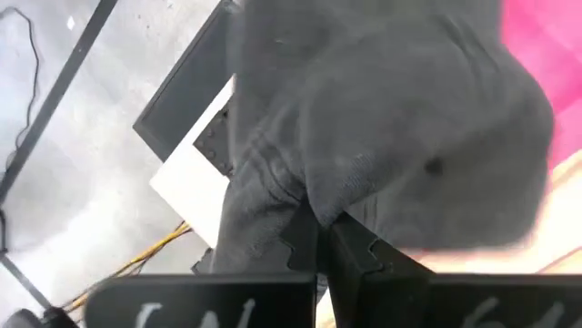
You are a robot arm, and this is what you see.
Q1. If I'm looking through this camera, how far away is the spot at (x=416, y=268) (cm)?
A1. 6.0 centimetres

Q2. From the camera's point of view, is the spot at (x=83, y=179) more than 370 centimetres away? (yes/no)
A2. No

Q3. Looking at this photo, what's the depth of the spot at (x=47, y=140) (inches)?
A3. 62.6 inches

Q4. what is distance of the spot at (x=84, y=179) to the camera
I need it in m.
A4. 1.585 metres

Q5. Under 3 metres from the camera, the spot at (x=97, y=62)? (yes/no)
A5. Yes

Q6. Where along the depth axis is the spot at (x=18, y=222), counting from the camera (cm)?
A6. 177.9 centimetres

